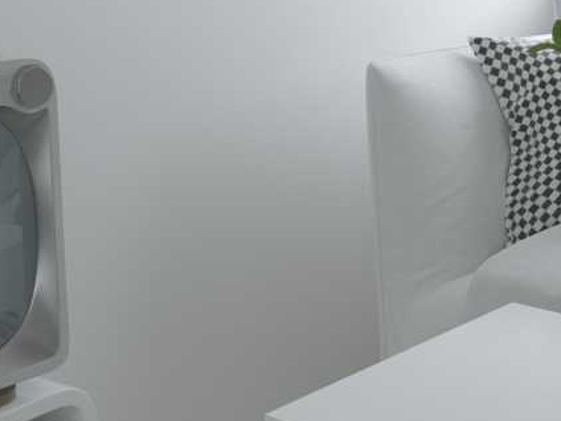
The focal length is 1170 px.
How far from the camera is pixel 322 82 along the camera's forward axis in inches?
85.9

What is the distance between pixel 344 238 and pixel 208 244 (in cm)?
36

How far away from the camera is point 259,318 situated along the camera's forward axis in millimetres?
2159

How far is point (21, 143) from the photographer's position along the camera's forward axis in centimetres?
129

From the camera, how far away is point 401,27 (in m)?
2.33

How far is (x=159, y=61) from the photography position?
1.89 metres

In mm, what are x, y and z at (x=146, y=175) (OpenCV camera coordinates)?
(-213, -57, 1913)

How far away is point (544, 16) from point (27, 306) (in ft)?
5.71

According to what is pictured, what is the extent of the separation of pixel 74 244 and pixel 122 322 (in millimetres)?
168

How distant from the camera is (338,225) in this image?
2.28m

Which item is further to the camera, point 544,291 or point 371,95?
point 371,95

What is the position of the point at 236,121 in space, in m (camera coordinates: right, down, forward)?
(-0.08, -0.15, 2.04)

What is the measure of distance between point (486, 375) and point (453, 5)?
4.41ft

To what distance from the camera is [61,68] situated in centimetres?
176

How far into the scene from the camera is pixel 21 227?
4.30 feet

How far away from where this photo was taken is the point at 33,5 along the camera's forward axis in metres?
1.71

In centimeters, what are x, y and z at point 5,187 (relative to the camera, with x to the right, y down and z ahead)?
(-29, -3, 129)

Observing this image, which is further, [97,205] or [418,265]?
[418,265]

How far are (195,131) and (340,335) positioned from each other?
58cm

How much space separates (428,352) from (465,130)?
0.76 meters

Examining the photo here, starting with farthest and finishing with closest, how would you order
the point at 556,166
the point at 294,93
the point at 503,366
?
the point at 294,93, the point at 556,166, the point at 503,366

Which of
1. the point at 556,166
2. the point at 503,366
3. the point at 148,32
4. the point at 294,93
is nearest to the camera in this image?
the point at 503,366

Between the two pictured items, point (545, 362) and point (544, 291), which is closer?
point (545, 362)
